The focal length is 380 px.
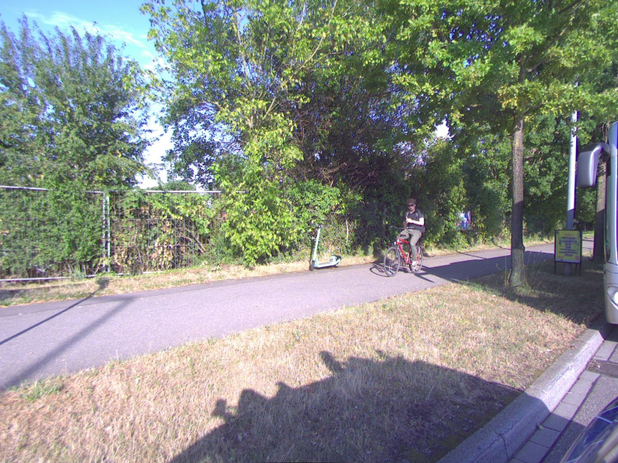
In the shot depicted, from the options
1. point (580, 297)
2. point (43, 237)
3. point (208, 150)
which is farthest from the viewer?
point (208, 150)

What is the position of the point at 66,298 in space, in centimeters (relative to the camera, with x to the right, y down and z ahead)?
(-378, 101, 590)

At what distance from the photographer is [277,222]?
925 cm

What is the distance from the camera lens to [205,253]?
30.4ft

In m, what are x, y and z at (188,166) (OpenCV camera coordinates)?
(-3.44, -1.78, 10.85)

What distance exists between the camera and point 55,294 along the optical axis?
19.5ft

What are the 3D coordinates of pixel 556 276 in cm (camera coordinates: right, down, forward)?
(644, 112, 1014)

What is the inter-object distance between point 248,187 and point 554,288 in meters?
6.99

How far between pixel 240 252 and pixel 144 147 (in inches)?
140

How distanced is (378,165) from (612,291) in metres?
9.01

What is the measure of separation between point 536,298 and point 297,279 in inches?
175

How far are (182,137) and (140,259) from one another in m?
4.09

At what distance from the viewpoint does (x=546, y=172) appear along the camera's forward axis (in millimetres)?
13601

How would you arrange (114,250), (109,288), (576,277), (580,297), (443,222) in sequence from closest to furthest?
(109,288) → (580,297) → (114,250) → (576,277) → (443,222)

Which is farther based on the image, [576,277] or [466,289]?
[576,277]

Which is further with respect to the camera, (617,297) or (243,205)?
(243,205)

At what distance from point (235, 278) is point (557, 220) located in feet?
96.8

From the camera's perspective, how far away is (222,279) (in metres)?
7.80

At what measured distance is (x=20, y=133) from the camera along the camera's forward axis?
782 centimetres

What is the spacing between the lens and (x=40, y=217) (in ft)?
25.1

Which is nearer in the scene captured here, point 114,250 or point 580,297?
point 580,297

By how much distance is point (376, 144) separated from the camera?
926 cm

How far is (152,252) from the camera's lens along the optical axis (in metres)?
9.22
